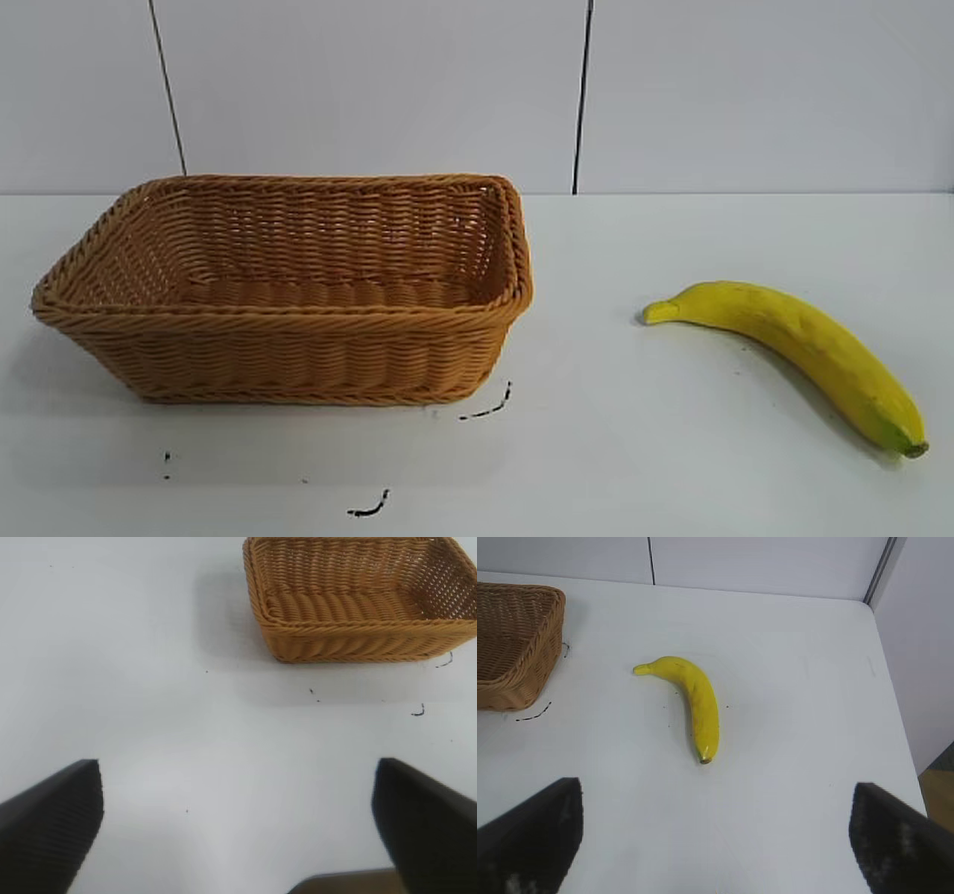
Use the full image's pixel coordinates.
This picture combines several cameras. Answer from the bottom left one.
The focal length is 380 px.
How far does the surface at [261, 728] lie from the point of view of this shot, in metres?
Roughly 0.380 metres.

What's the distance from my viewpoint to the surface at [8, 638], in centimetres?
Roughly 43.0 centimetres.

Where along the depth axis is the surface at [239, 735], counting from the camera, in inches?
Roughly 14.7 inches.

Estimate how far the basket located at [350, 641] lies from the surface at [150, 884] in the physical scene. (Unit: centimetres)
Roughly 28.0 centimetres.

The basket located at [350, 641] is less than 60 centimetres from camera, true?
Yes.

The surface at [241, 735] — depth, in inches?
Roughly 14.7 inches.

